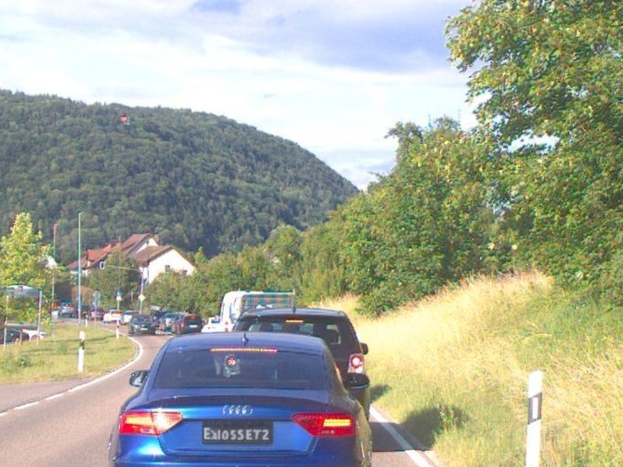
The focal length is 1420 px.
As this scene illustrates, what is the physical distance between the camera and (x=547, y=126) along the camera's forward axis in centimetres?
3113

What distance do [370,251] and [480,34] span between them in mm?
40707

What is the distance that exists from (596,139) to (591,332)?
12.4ft

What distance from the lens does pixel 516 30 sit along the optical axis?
88.5 ft

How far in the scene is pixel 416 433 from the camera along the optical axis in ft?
63.5

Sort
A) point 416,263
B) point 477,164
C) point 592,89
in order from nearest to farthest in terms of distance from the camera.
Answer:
point 592,89, point 477,164, point 416,263

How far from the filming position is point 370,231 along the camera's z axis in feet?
220

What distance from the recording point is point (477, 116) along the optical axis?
29.9 meters

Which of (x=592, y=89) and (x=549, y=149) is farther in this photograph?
(x=549, y=149)

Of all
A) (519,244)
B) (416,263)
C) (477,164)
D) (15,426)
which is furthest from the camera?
(416,263)

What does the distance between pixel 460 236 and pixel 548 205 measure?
33236 millimetres

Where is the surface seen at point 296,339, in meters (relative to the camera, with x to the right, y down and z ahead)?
(-0.11, 0.73, 10.33)

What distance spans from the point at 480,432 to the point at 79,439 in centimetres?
495

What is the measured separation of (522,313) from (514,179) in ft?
44.4

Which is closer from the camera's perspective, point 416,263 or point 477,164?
point 477,164

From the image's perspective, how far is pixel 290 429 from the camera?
30.0 ft

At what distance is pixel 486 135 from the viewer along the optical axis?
3079 cm

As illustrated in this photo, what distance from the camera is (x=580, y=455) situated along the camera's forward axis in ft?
44.7

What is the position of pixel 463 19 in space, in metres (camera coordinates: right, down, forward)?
(2.83, -3.76, 26.48)

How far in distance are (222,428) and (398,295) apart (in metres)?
51.4

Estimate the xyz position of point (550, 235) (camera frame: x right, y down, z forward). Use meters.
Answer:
(5.38, 0.03, 31.86)

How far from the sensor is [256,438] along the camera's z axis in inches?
359

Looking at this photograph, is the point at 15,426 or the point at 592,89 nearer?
the point at 15,426
